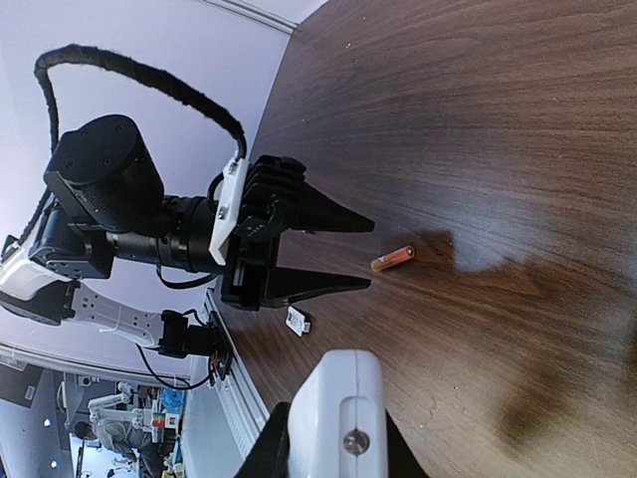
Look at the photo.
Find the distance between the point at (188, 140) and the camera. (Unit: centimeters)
About 75.5 cm from the camera.

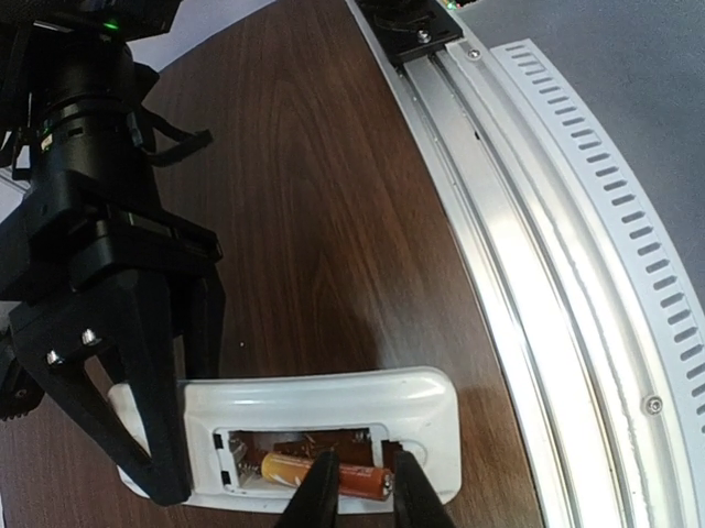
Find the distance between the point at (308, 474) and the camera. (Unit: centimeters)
About 7.8 cm from the camera.

